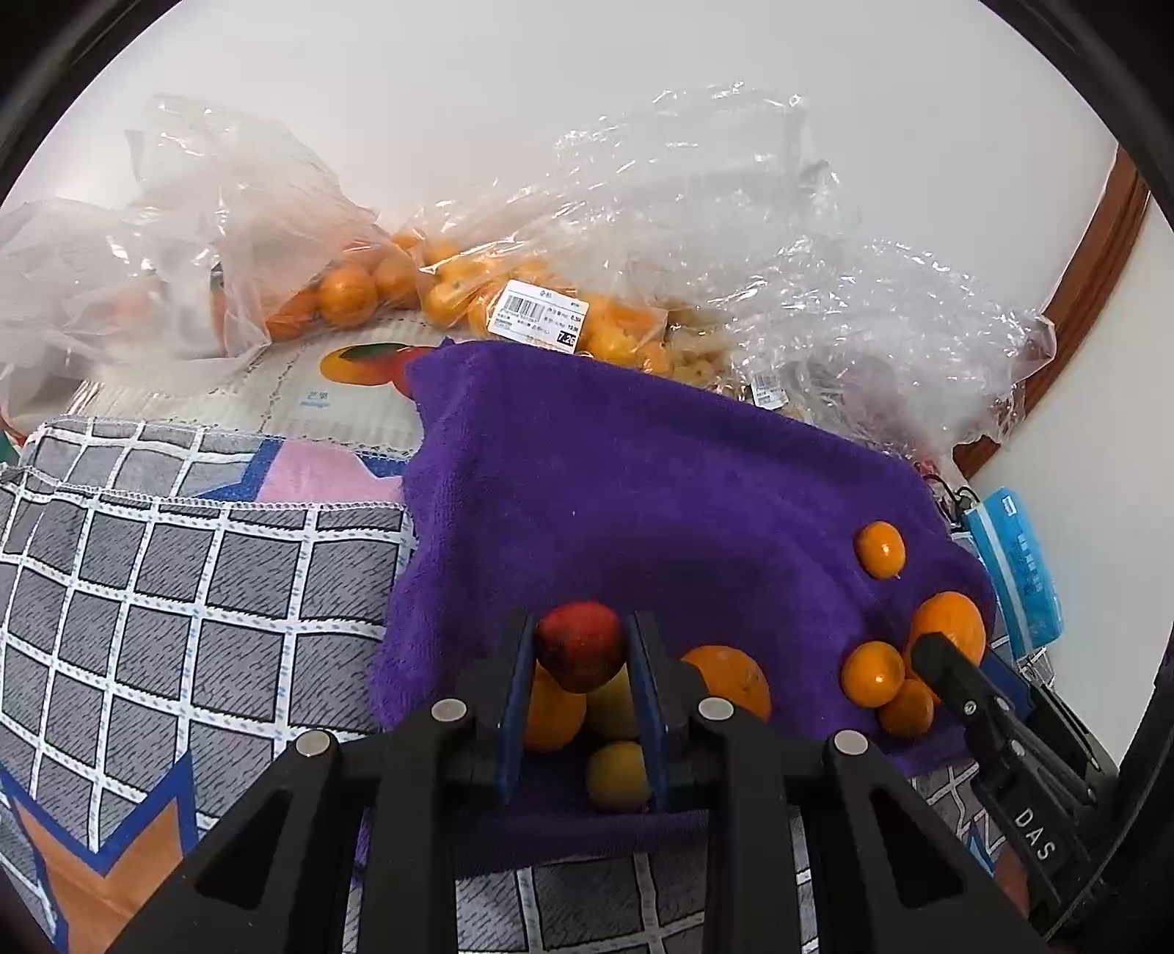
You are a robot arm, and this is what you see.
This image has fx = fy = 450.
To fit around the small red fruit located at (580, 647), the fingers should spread 23 millimeters.
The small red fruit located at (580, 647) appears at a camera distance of 109 millimeters.
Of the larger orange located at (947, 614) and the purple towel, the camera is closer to the larger orange.
